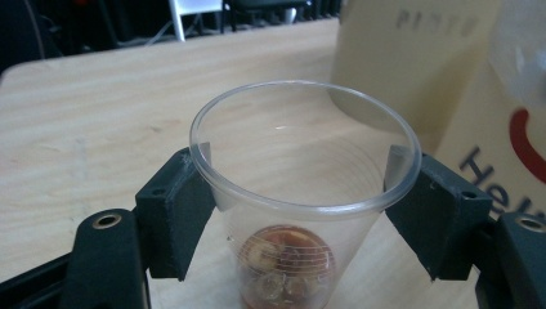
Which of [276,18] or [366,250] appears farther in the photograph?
[276,18]

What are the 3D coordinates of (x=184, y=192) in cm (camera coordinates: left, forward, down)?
(2.4, 7.6, 1.0)

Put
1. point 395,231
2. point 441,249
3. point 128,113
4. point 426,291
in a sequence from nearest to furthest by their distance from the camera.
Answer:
1. point 441,249
2. point 426,291
3. point 395,231
4. point 128,113

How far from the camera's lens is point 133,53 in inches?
14.71

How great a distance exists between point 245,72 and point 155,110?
0.12m

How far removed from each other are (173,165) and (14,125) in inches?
10.76

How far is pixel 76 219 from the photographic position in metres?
0.19

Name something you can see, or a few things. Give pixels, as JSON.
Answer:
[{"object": "cup", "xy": [294, 234]}]

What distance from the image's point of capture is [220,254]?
0.17 m

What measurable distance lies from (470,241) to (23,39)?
1425mm

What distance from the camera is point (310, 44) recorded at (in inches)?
16.06

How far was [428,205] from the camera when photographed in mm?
79

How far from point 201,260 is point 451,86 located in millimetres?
235

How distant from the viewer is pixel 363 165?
111mm

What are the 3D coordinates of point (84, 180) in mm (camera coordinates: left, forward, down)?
(143, 210, 20)

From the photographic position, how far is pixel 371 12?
21.5 cm

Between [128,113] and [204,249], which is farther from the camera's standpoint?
[128,113]

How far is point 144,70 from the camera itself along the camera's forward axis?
13.30 inches
